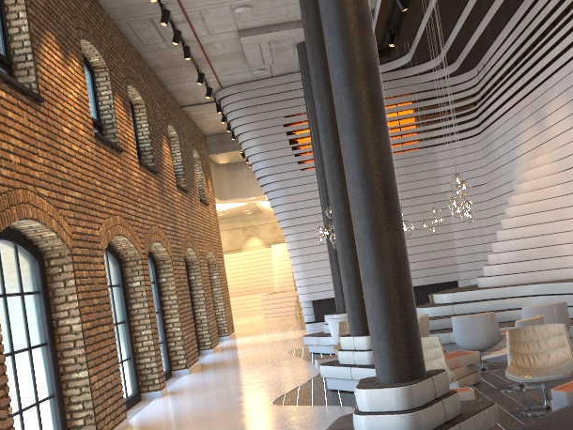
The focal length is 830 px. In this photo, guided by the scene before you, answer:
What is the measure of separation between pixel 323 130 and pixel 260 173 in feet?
29.4

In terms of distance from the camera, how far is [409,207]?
1866cm

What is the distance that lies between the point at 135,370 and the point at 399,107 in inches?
360

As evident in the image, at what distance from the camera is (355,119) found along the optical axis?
20.3 ft

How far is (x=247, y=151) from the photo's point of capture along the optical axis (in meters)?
19.7

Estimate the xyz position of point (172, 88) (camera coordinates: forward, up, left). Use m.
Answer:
(18.86, 2.85, 2.59)

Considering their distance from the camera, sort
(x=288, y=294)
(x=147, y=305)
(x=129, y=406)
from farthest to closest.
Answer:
(x=288, y=294) → (x=147, y=305) → (x=129, y=406)

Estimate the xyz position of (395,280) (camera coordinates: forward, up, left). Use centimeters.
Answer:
(610, -48, -81)

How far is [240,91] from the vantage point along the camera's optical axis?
1932 cm

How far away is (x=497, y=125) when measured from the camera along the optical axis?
16015mm

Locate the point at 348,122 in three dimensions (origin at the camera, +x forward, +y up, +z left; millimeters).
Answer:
(6211, 688, -466)

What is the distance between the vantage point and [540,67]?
42.1 feet

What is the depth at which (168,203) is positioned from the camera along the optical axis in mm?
16473

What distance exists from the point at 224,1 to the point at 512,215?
5863mm

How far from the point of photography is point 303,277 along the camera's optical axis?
19424 millimetres

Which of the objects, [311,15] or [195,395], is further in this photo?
[195,395]

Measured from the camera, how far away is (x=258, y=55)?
16691mm

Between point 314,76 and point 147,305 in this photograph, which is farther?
point 147,305

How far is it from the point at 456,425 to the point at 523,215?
8.30 meters

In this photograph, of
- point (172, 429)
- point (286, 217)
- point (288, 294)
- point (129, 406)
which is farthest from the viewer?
point (288, 294)

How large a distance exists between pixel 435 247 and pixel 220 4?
7725 millimetres

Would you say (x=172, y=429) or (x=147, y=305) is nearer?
(x=172, y=429)

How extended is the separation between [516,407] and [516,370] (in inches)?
18.7
